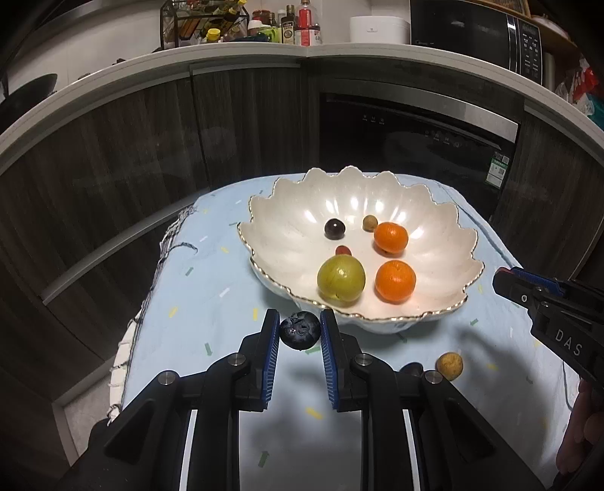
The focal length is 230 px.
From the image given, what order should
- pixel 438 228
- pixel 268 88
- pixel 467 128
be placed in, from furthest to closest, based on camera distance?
1. pixel 268 88
2. pixel 467 128
3. pixel 438 228

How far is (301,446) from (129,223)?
565 millimetres

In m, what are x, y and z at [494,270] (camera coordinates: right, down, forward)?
(0.296, 0.019, 0.254)

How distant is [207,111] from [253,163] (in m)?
0.220

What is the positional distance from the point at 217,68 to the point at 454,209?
578 mm

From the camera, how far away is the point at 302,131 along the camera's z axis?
0.698 m

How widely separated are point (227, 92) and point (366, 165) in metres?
0.451

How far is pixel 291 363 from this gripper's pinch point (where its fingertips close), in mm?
90

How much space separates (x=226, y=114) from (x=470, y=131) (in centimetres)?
60.0

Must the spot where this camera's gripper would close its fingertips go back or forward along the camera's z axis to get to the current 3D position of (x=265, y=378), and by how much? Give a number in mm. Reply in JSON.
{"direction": "back", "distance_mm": 62}

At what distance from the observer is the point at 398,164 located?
0.567m

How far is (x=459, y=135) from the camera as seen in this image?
38.9 centimetres

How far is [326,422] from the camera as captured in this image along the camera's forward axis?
153mm

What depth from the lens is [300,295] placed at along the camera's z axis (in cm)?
23.0

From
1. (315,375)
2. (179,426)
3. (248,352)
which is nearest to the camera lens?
(179,426)

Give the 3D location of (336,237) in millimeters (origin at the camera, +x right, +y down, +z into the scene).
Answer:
(53, -28, 315)

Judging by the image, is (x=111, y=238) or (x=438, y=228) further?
(x=111, y=238)

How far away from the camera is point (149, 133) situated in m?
0.380

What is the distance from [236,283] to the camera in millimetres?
266

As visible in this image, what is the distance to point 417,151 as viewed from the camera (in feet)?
1.642

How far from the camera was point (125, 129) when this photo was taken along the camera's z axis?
0.330m

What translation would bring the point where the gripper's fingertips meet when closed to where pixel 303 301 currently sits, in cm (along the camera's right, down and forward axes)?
(0.5, -0.3, 3.3)

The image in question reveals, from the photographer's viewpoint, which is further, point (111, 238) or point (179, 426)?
point (111, 238)

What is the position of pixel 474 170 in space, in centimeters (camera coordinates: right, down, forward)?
(42.4, -21.0, 40.7)

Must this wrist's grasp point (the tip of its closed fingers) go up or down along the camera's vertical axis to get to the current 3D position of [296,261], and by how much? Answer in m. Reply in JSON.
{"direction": "up", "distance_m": 0.030}

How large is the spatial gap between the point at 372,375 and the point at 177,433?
0.210 ft

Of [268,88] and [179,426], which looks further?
[268,88]
